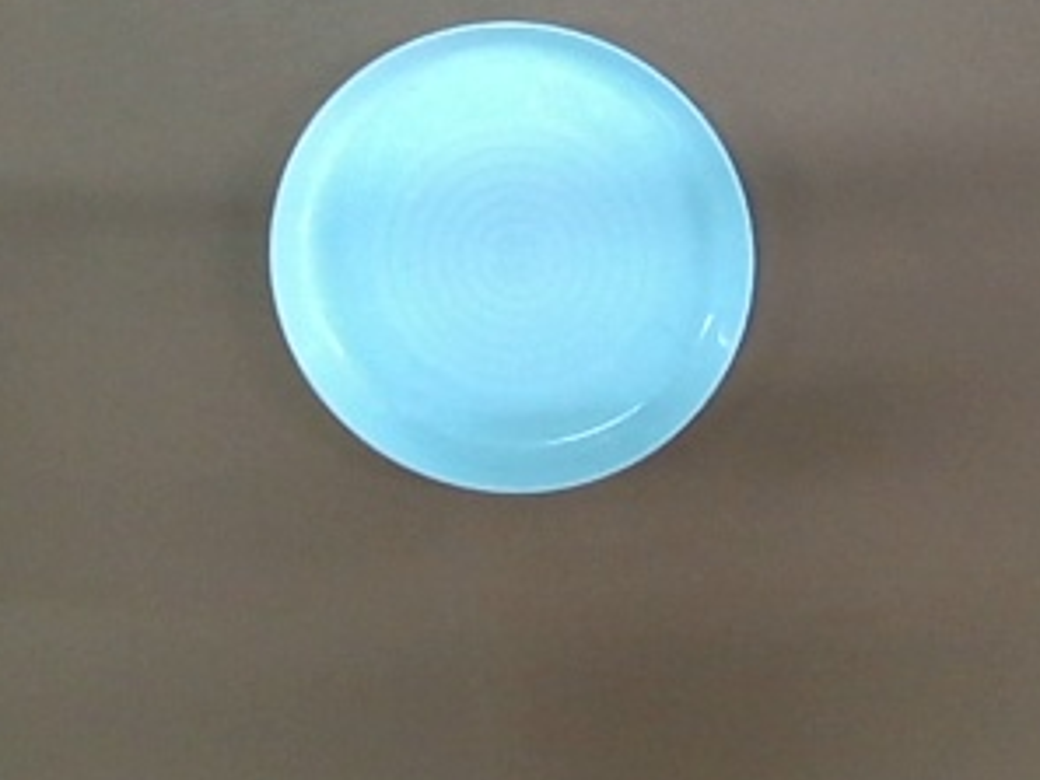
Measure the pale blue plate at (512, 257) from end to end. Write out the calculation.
Physical size ≈ 18.5 cm
Opposite edges: (343, 87), (682, 426)
Size in the image = √((682 - 343)² + (426 - 87)²) = 479 px
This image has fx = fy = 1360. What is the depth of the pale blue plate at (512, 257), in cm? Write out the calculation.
Depth = focal length · physical size / size in the image = 1360 · 18.5 / 479 = 52.5 cm
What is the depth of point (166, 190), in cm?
52.7
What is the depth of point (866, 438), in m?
0.572
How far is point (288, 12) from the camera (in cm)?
51.2
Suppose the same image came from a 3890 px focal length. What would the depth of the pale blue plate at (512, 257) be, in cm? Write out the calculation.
Depth = focal length · physical size / size in the image = 3890 · 18.5 / 479 = 150.2 cm
